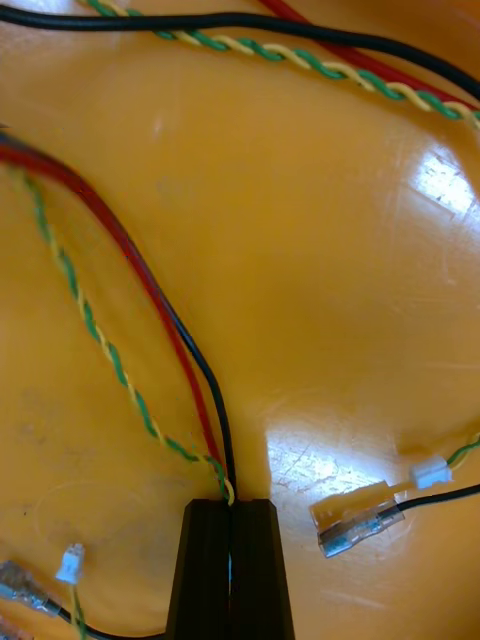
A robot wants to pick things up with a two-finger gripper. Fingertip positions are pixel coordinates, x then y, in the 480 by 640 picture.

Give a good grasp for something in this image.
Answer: [[328, 502], [357, 551]]

